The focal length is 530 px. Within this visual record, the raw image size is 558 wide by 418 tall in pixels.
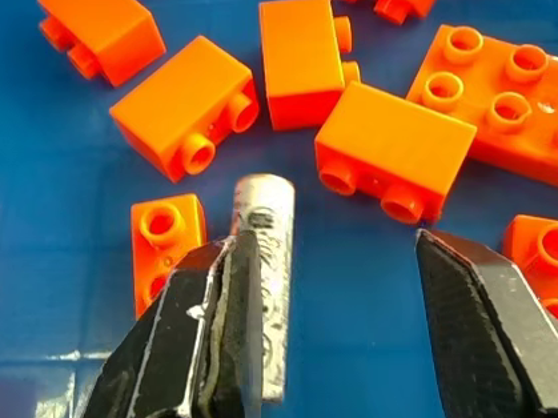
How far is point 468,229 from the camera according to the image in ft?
0.40

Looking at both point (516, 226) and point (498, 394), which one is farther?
point (516, 226)

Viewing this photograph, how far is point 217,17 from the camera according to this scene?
0.517 feet

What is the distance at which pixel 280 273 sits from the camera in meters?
0.11

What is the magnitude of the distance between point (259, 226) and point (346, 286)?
25 millimetres

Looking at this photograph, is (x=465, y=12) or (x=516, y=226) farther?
(x=465, y=12)

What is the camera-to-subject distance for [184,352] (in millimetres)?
64

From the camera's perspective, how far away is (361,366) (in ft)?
0.35

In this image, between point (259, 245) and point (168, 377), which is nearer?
point (168, 377)

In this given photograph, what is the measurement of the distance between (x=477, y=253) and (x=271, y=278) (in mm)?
41

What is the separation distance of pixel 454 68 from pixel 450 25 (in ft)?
0.09

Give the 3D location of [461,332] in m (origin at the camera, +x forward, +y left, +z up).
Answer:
(0.074, -0.026, -0.017)

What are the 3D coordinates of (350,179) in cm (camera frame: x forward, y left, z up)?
(11.9, -1.6, 0.7)

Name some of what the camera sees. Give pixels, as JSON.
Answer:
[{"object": "battery", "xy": [265, 274]}]

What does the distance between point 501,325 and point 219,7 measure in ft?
0.42

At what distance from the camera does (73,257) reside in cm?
12.7

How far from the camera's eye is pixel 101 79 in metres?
0.15

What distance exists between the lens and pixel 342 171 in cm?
11.8
